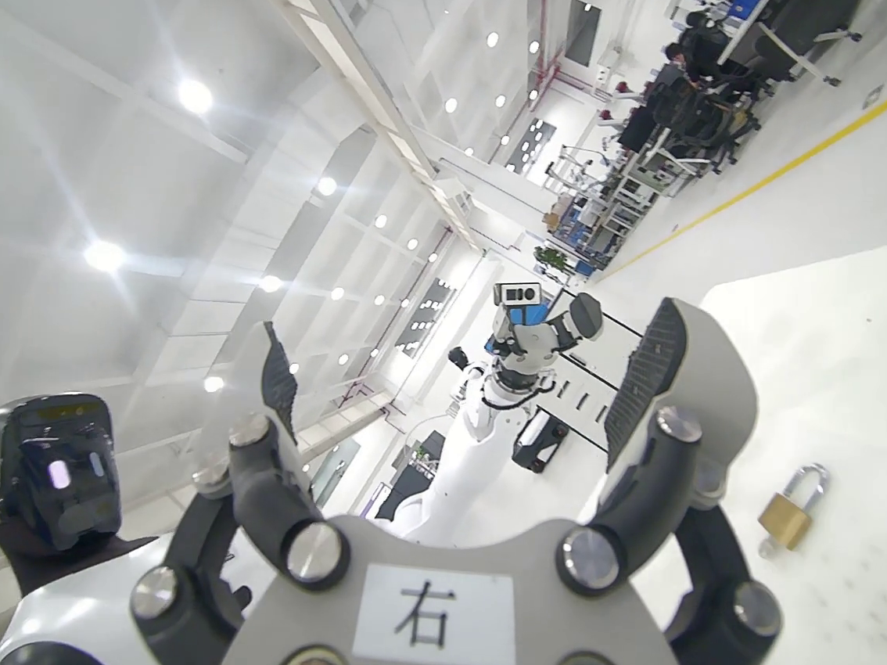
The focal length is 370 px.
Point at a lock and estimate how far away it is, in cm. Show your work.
Location: (788, 524)
Edge pixels: (773, 498), (810, 523)
Apparent size = √((810 - 773)² + (523 - 498)²) = 45 px
Physical size ≈ 3.8 cm
Distance = focal length × physical size / apparent size = 370 × 3.8 / 45 = 31.2 cm
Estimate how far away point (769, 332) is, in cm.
49.1
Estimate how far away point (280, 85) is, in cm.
427.9
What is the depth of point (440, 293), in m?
7.232
